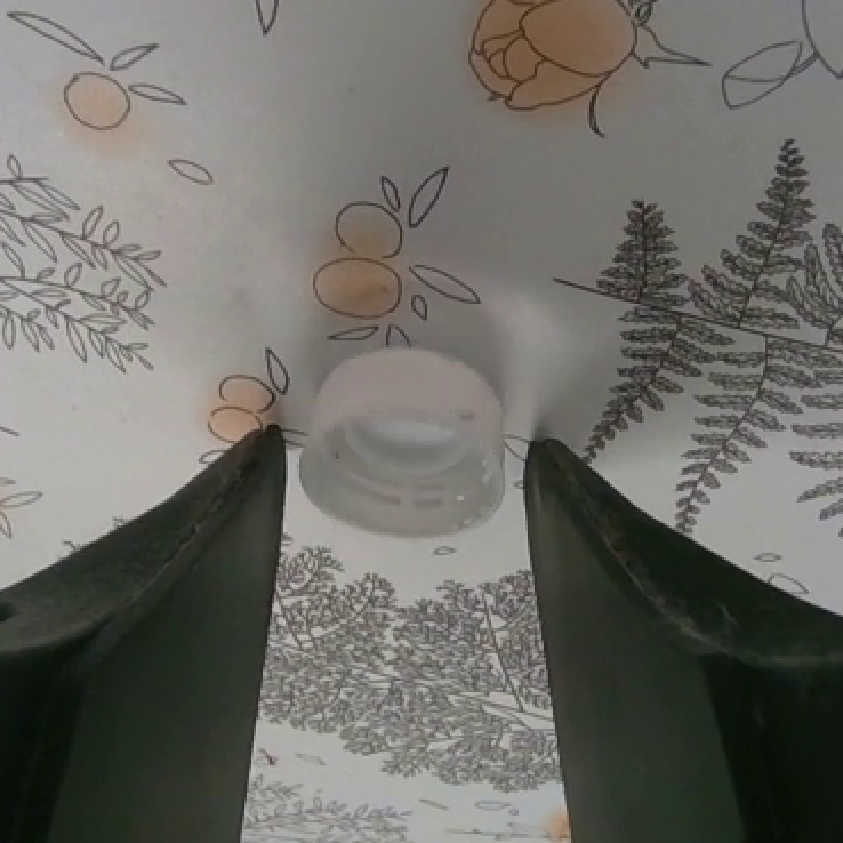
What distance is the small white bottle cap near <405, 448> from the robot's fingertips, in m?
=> 0.005 m
